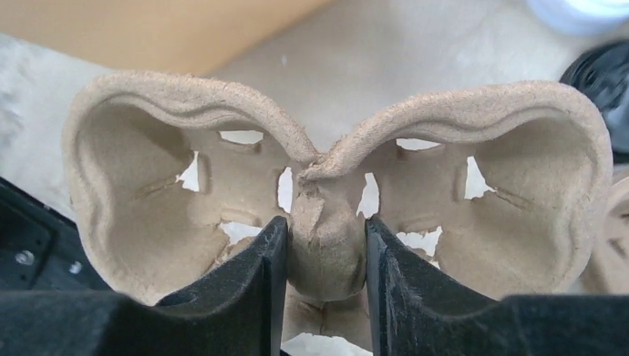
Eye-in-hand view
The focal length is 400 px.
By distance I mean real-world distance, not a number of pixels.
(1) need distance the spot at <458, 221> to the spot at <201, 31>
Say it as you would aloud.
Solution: twenty-two centimetres
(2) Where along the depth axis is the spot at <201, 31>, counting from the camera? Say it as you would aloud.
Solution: twenty-eight centimetres
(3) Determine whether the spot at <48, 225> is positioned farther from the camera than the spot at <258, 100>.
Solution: yep
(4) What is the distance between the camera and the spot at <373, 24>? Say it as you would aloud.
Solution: thirty-three centimetres
